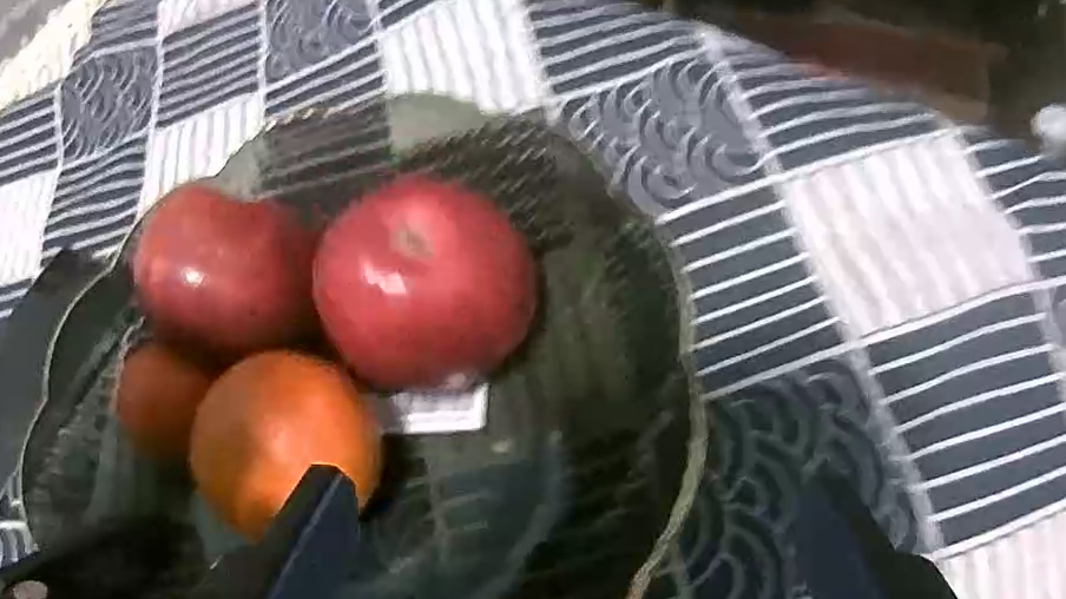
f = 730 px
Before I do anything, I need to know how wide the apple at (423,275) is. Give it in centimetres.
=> 6.8
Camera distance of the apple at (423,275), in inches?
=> 8.3
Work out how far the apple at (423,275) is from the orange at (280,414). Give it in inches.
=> 2.4
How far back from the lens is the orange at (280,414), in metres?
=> 0.201
